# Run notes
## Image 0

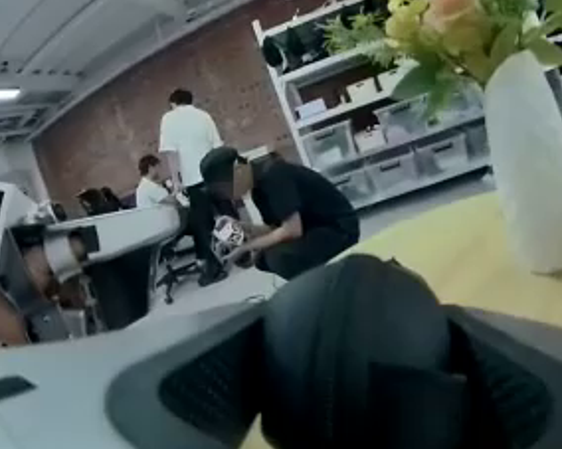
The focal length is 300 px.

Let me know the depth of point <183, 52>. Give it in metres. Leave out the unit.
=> 3.35
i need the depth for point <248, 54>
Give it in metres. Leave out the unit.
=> 3.12
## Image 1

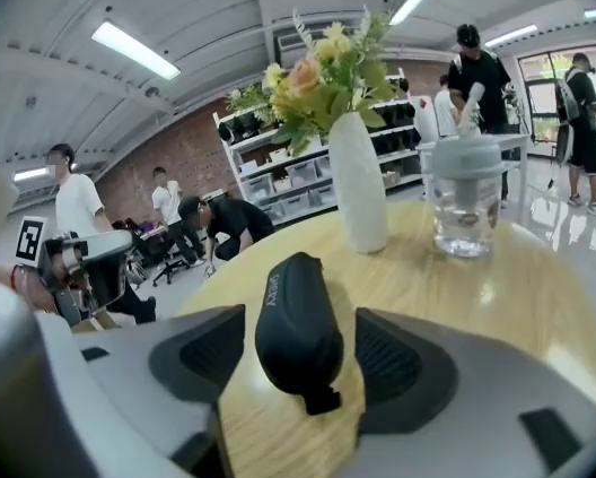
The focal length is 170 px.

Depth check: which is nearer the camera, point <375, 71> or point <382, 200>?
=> point <375, 71>
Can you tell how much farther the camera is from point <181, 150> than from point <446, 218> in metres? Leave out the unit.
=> 2.53
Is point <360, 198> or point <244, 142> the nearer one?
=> point <360, 198>
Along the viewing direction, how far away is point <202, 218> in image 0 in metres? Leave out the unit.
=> 2.73
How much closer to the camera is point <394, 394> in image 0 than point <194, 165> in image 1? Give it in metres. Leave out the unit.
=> 2.77
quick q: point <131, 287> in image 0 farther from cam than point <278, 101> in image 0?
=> nope
